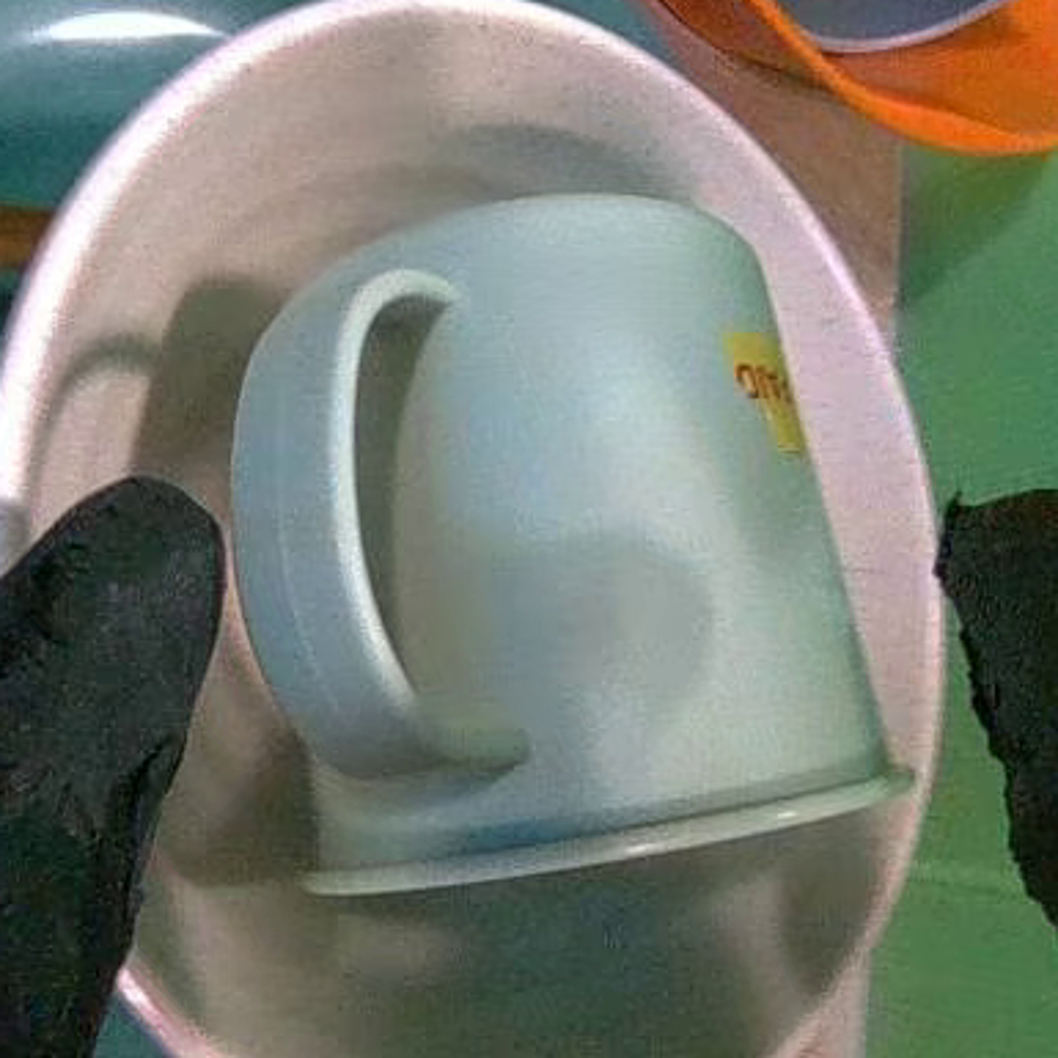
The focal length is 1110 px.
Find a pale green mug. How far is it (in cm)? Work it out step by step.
Pixel: (567, 518)
Edges: (452, 215), (611, 858)
Size in pixels = √((611 − 452)² + (858 − 215)²) = 662 px
Real size ≈ 6.9 cm
Distance = focal length × real size ÷ size in pixels = 1110 × 6.9 ÷ 662 = 11.6 cm
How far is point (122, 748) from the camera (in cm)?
7.8
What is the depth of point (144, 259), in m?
0.120
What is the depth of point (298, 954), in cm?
13.2
